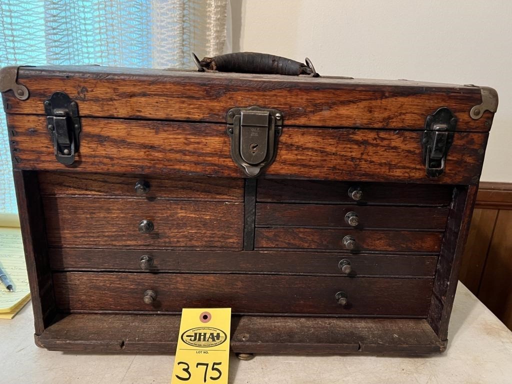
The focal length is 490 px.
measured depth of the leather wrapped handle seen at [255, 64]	24.7 inches.
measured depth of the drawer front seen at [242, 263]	22.9 inches.
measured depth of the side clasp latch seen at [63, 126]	19.5 inches.
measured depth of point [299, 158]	20.4 inches.
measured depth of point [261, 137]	20.0 inches.
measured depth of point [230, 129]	20.1 inches.
